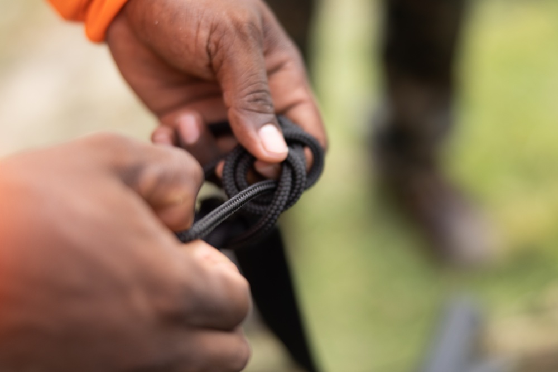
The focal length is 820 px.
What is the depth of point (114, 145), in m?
0.292
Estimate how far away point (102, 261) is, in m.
0.271
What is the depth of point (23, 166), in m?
0.271
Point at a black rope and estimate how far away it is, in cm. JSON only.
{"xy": [256, 193], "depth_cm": 37.7}
